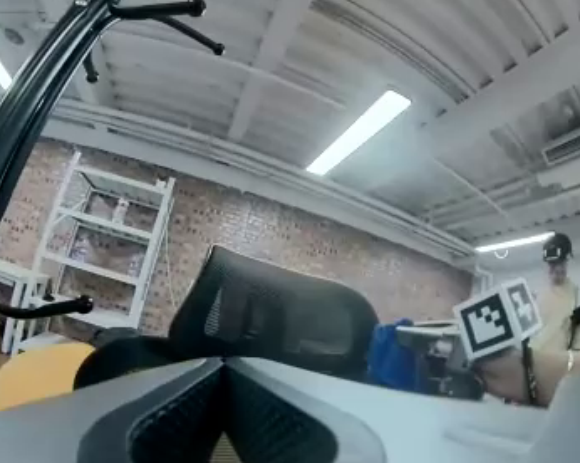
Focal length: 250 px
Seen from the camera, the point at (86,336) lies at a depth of 77.0 inches.
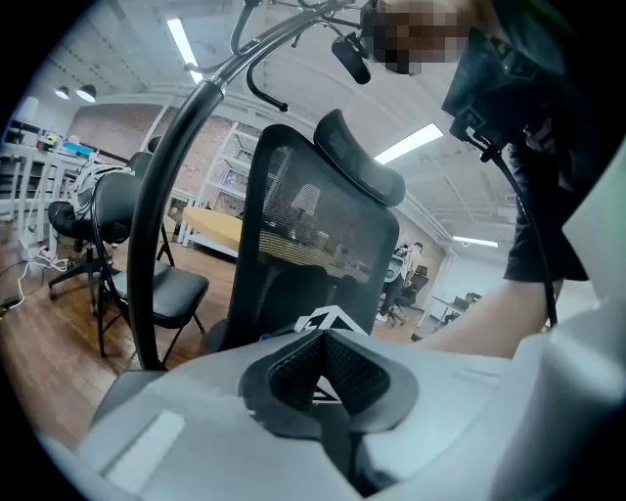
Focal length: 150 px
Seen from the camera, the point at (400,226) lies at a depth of 137.6 inches.
